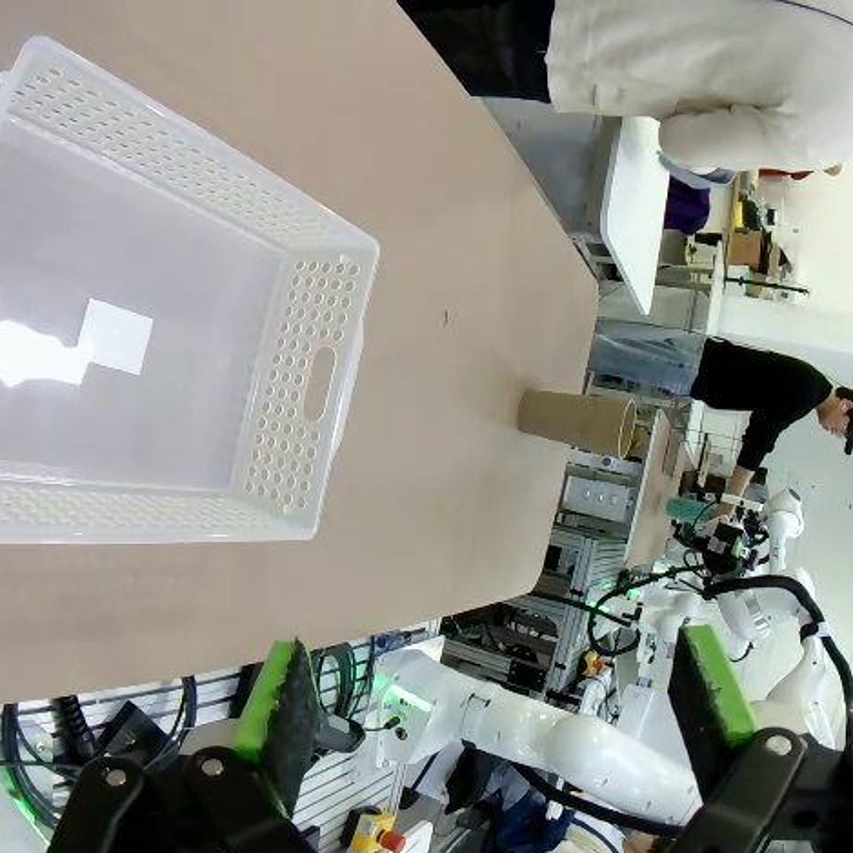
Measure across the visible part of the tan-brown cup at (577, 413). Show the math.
Physical size ≈ 7.0 cm
Edge pixels: (571, 444), (581, 395)
Apparent size = sqrt((581 - 571)^2 + (444 - 395)^2) = 50 px
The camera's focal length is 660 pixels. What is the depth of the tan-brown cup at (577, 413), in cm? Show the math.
Depth = focal length * physical size / apparent size = 660 * 7.0 / 50 = 92.4 cm
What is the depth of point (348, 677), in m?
0.933
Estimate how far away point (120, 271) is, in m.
0.341
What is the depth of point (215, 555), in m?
0.459
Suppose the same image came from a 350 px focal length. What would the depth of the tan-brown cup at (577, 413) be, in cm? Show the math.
Depth = focal length * physical size / apparent size = 350 * 7.0 / 50 = 49.0 cm
